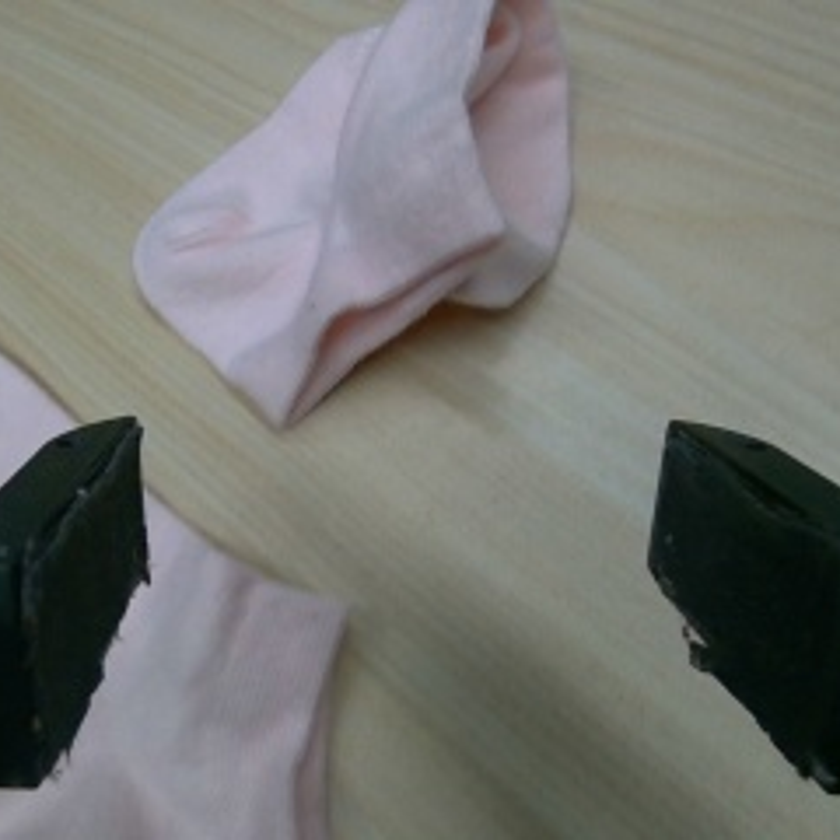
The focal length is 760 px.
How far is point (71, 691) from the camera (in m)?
0.075
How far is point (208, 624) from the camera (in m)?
0.149
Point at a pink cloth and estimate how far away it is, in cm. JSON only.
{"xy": [379, 208], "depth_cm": 14.9}
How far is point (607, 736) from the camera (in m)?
0.129
